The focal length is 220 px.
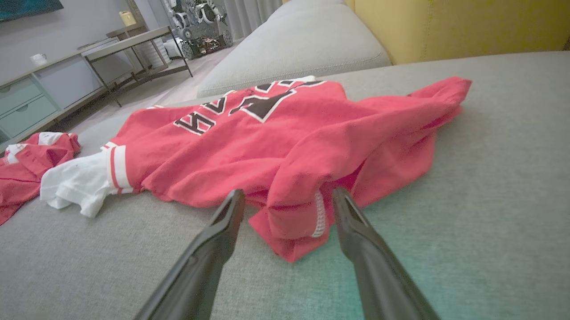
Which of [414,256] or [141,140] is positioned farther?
[141,140]

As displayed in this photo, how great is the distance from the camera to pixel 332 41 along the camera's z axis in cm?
60.2

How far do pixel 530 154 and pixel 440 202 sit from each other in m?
0.09

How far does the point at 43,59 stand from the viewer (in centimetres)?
170.2

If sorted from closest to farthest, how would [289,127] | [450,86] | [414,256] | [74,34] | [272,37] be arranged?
[414,256]
[289,127]
[450,86]
[272,37]
[74,34]

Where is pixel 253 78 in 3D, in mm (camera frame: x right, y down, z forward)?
(-85, -264, 582)

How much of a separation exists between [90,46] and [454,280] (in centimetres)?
308.5

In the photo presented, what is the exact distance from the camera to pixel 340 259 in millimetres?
139

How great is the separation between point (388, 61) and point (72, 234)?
690 millimetres

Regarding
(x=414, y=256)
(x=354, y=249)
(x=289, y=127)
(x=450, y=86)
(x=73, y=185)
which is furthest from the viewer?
(x=73, y=185)

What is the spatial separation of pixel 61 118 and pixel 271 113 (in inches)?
119.94

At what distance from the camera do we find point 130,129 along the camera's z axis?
0.30 meters

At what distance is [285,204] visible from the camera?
119 millimetres

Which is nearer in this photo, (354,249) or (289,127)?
(354,249)

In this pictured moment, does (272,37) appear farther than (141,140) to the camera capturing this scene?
Yes

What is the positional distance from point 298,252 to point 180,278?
0.09m

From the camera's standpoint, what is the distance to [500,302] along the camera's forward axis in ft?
0.35

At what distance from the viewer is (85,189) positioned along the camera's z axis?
0.766 feet

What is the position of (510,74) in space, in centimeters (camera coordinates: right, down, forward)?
(27.0, -12.4, 24.9)

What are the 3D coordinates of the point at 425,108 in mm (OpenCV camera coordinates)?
(98, -49, 150)

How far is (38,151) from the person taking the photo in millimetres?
313

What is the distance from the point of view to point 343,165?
0.12 meters

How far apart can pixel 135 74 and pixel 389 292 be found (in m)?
3.33
